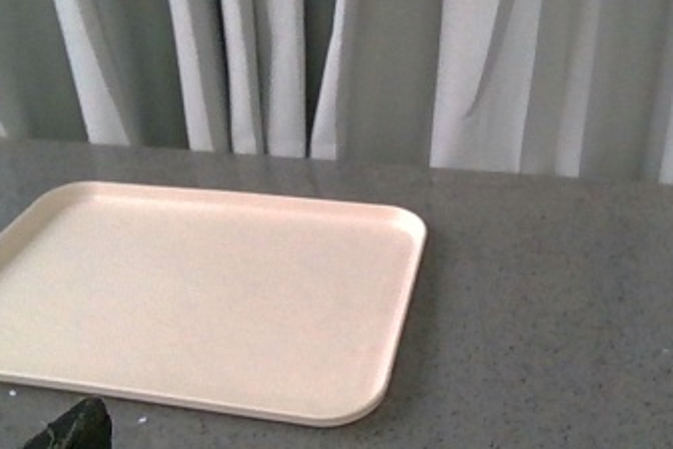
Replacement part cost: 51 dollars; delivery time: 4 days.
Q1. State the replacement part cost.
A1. 51 dollars

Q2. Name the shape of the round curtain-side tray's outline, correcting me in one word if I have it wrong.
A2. Rectangular

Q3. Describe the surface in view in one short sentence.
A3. It is a dark grey, speckled countertop or tabletop.

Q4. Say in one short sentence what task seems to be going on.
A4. No clear task can be made out, though a gripper may be about to work with something nearby.

Q5. Compared with the jaws, is the plate at (x=164, y=298) on the left or the right?
A5. Left.

